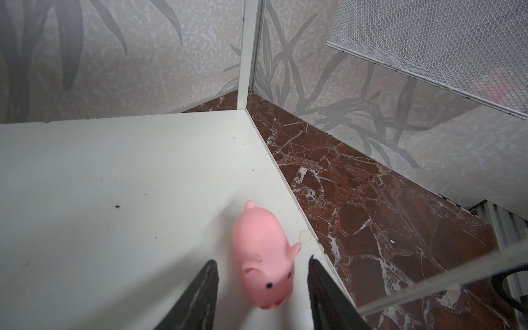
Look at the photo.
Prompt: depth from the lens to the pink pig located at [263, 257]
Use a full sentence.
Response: The depth of the pink pig located at [263, 257] is 89 millimeters.

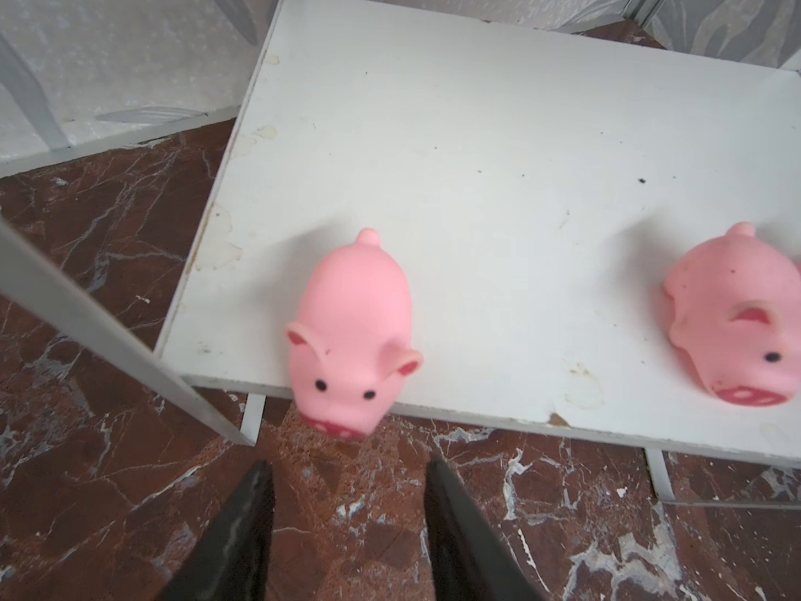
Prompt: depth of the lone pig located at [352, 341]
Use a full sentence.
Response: The depth of the lone pig located at [352, 341] is 87 millimeters.

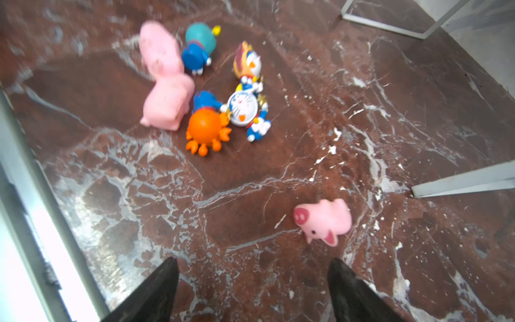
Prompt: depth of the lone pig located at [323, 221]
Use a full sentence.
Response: The depth of the lone pig located at [323, 221] is 135 millimeters.

